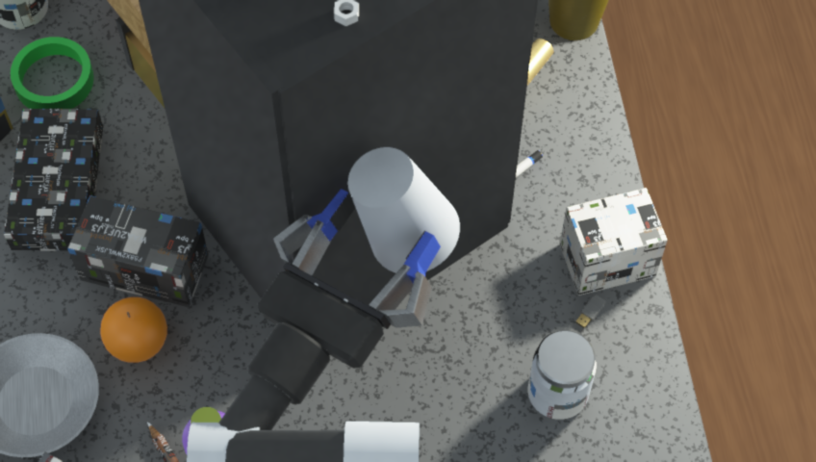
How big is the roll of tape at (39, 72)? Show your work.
Actual size ≈ 9.7 cm
Endpoints: (11, 72), (92, 72)
Size in pixels = 92 - 11 = 81 px
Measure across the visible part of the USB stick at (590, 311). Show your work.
Actual size ≈ 3.9 cm
Endpoints: (580, 324), (601, 298)
Size in pixels = √((601 - 580)² + (324 - 298)²) = 33 px
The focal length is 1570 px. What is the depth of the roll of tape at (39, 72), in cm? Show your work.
Depth = focal length · actual size / size in pixels = 1570 · 9.7 / 81 = 188.0 cm
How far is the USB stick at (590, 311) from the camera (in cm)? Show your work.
Depth = focal length · actual size / size in pixels = 1570 · 3.9 / 33 = 185.5 cm
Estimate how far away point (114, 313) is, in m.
1.683
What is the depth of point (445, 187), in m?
1.609
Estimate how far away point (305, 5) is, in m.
1.309
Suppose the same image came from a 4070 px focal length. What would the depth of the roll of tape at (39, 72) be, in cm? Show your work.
Depth = focal length · actual size / size in pixels = 4070 · 9.7 / 81 = 487.4 cm
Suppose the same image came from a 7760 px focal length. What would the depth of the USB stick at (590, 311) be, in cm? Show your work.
Depth = focal length · actual size / size in pixels = 7760 · 3.9 / 33 = 917.1 cm
